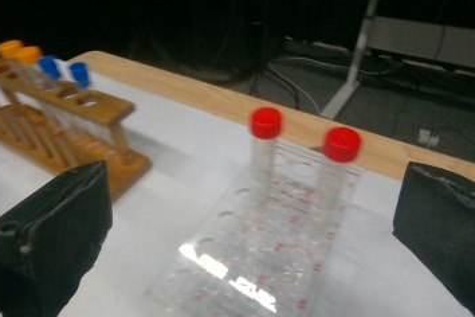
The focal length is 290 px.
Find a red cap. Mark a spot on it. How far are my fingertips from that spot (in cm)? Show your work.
Where the fingertips would meet: at (245, 178), depth ≈ 11.2 cm
Red cap: at (342, 145), depth ≈ 15.9 cm
Forward = object depth - fingertip depth = 15.9 - 11.2 = 4.7 cm
Right of the fingertips ≈ 5.7 cm
Down from the fingertips ≈ -1.4 cm
Total distance = √(forward² + right² + down²) = √(4.7² + 5.7² + (-1.4)²) = 7.5 cm
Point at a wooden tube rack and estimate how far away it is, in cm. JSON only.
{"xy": [55, 144], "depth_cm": 29.7}
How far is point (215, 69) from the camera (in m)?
1.67
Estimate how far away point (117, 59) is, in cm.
59.8
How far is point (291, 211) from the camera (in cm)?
19.8
